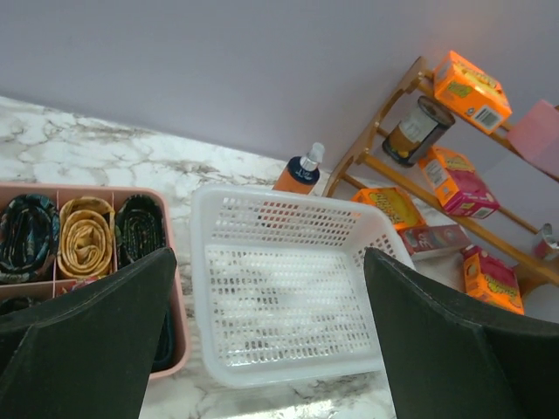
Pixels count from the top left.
Does the basket at (284,314) lie closer than 0.16 metres to the tips of the claw? (Y/N) N
With respect to the gripper, is the fabric at (30,220) located on the left or on the right? Left
Approach-axis distance from fingertips to the fabric at (30,220), please. 0.157 metres
